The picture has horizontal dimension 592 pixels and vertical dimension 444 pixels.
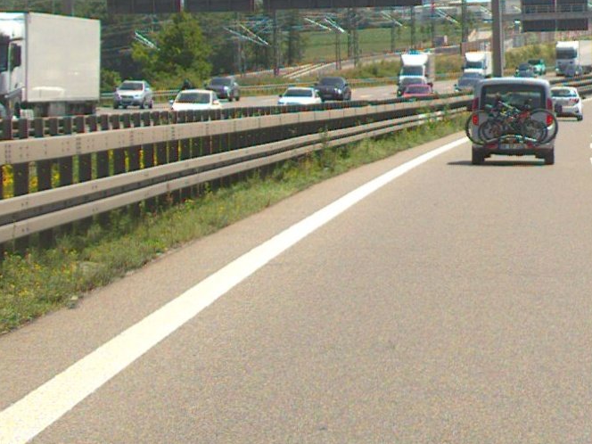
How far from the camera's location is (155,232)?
31.2 metres

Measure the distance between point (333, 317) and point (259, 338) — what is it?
1.90m

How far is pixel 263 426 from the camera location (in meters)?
14.1

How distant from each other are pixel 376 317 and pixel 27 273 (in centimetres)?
345

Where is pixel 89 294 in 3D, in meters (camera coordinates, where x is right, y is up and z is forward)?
(-1.48, -0.52, 22.16)

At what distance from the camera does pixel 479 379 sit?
1649 cm

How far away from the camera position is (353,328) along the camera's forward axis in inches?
792

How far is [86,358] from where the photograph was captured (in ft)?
57.6

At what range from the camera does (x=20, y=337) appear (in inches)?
745

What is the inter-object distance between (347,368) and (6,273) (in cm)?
702

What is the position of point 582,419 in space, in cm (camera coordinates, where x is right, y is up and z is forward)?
(136, -93, 1448)

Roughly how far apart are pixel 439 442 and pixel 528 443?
15.9 inches

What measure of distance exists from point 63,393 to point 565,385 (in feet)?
8.88

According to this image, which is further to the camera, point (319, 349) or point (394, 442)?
point (319, 349)

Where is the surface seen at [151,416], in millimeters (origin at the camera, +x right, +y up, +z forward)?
(-683, -911, 14528)

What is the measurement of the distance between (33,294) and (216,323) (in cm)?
134

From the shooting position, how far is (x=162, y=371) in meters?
17.1

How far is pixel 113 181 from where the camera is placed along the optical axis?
29.9m

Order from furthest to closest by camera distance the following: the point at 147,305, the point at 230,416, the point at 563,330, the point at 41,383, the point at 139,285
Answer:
the point at 139,285, the point at 147,305, the point at 563,330, the point at 41,383, the point at 230,416

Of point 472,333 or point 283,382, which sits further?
point 472,333

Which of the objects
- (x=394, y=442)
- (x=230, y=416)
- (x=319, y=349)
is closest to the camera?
(x=394, y=442)

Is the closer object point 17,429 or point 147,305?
point 17,429

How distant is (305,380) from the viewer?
1643 cm
